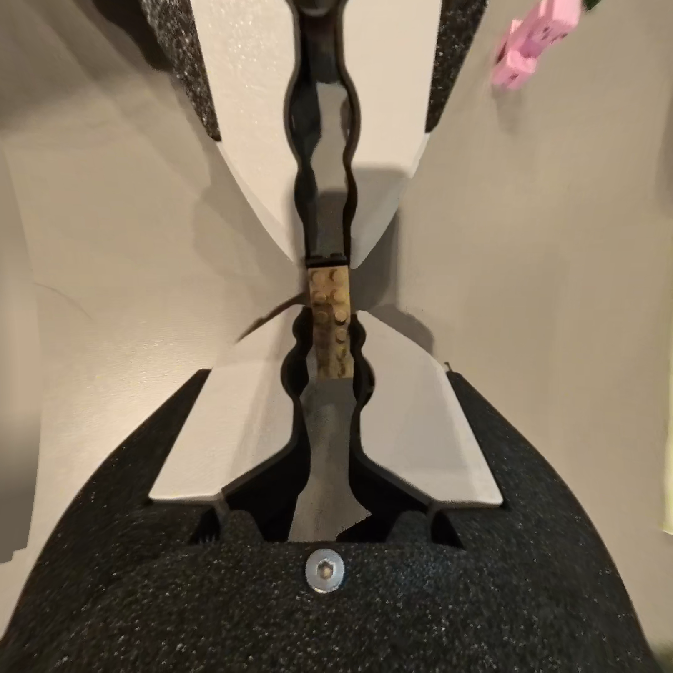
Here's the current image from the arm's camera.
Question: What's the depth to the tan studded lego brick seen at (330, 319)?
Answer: ~14.0 cm.

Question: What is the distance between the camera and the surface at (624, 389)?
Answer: ~21.0 cm.

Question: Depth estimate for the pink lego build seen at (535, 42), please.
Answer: ~16.7 cm.

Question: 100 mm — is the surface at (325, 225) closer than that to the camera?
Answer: Nope.

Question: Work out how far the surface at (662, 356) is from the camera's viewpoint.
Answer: ~21.6 cm.

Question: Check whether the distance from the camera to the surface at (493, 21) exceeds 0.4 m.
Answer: Nope.

